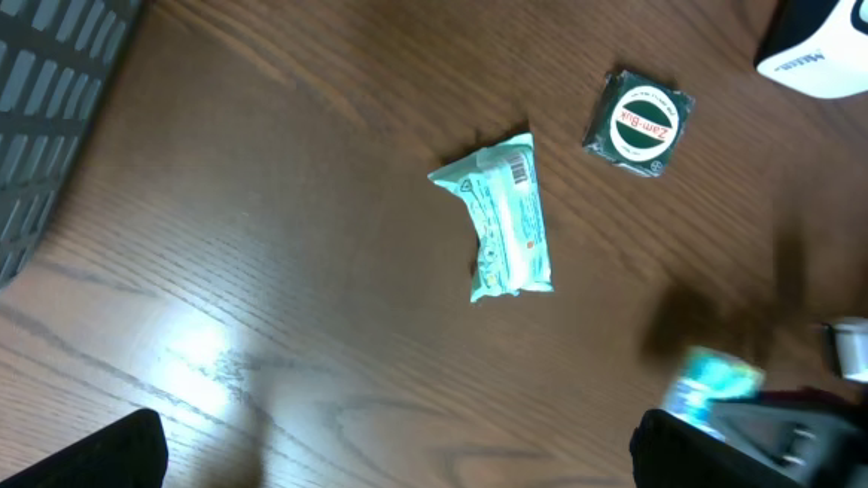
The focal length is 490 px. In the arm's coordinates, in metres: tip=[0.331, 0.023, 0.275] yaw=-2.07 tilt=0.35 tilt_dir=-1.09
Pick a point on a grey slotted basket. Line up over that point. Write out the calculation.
Grey slotted basket: pixel (15, 57)
Spot straight below the gripper: (320, 251)
Gap right in the picture ≈ -0.131 m
Gap up in the picture ≈ 0.102 m
Picture right, in the arm's axes = (cos(yaw), sin(yaw)) = (cos(-2.07), sin(-2.07)) = (-0.479, -0.878)
Picture up, in the arm's axes = (-sin(yaw), cos(yaw)) = (0.878, -0.479)
Move = gap right × picture right + gap up × picture up = -0.131 × (-0.479, -0.878) + 0.102 × (0.878, -0.479) = (0.152, 0.066) m
Target = tip + move = (0.331, 0.023) + (0.152, 0.066) = (0.483, 0.089) m
Distance to move = √(0.152² + 0.066²) = 0.166 m
Lined up already (within 0.02 m)? 0.166 ≥ 0.02, so no
